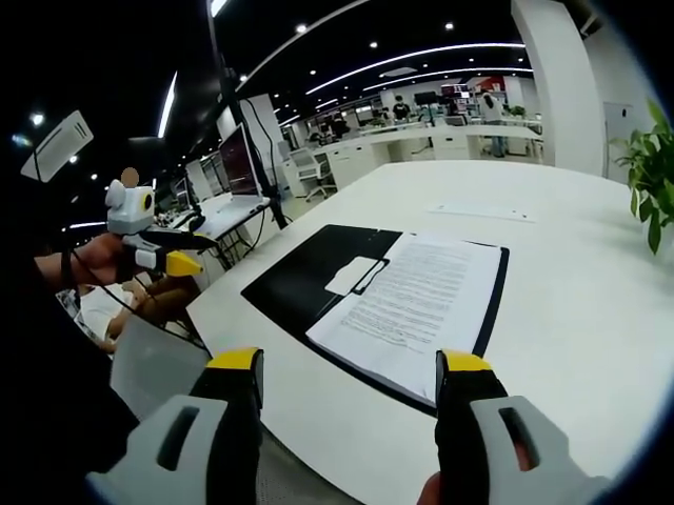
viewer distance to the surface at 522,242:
0.338 meters
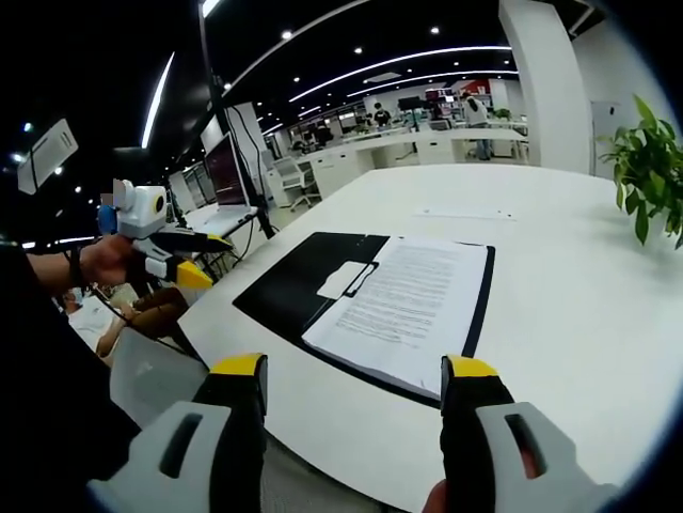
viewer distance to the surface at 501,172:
0.723 meters
